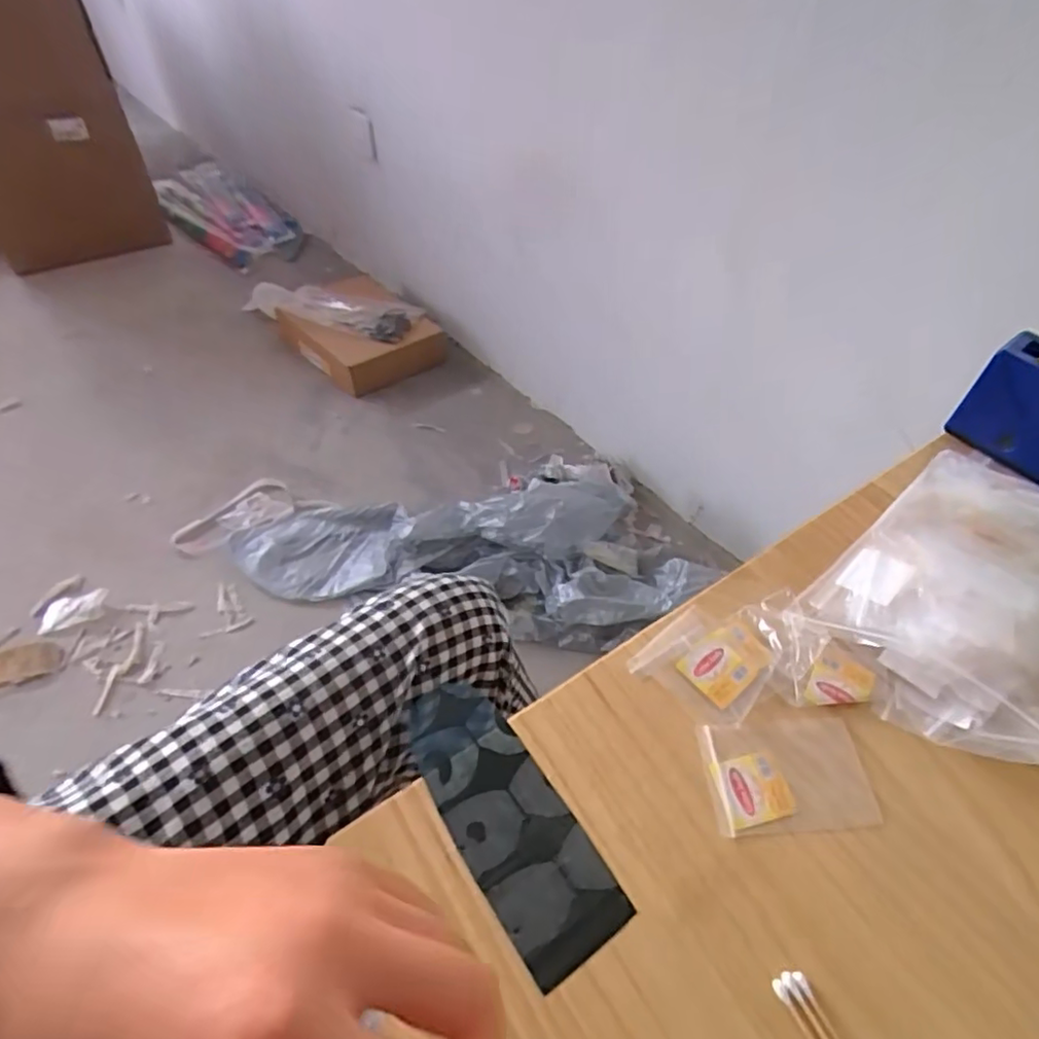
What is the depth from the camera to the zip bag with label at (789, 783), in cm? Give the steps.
Edge pixels: (707, 779), (868, 779)
Real size across the line of sight ≈ 9.9 cm
Apparent size = 868 − 707 = 161 px
Focal length ≈ 630 px
Distance = focal length × real size / apparent size = 630 × 9.9 / 161 = 38.7 cm
